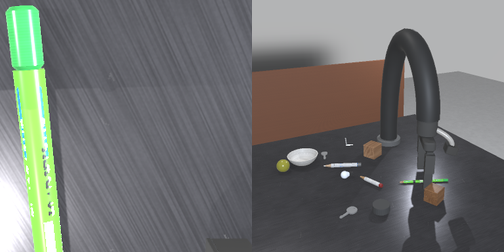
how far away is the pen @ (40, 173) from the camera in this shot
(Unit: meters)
about 0.098 m

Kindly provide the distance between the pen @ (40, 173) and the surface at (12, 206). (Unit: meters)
about 0.018 m

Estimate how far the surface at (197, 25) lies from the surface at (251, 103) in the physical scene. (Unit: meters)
about 0.025 m

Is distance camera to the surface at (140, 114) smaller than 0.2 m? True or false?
true

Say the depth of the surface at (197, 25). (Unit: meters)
about 0.101 m

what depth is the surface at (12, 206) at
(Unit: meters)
about 0.108 m

